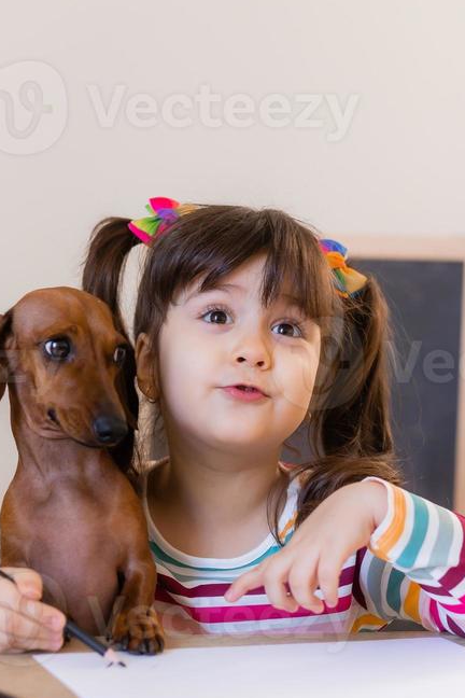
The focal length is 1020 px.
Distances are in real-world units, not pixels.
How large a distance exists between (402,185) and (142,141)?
52cm

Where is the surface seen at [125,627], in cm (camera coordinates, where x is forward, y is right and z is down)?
(70, -7, 19)

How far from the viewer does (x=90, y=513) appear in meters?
0.75

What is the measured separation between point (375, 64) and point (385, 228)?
322mm

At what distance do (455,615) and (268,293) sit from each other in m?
0.31

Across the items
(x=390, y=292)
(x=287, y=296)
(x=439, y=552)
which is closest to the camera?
(x=439, y=552)

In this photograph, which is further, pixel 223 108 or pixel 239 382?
pixel 223 108

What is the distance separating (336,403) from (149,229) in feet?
0.91

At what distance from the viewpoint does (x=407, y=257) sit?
1.84 meters

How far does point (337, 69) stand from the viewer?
200 centimetres

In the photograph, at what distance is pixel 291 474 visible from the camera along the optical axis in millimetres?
1027

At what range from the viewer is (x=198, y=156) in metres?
1.97

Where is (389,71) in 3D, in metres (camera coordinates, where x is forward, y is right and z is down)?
(2.02, 0.31, -0.54)

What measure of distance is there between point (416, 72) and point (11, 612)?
1615mm

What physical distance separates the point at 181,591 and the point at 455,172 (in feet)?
4.40

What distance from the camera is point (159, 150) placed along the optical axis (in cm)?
196

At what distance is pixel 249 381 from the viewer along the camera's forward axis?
0.87m

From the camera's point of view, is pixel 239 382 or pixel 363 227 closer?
pixel 239 382

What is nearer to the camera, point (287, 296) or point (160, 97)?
point (287, 296)

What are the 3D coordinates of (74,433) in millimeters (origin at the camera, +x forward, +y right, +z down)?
(704, -109, 59)

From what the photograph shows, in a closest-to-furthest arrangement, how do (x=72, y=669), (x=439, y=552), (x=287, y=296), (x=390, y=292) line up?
(x=72, y=669), (x=439, y=552), (x=287, y=296), (x=390, y=292)

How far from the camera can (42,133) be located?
6.21ft

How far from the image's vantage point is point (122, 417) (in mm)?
702
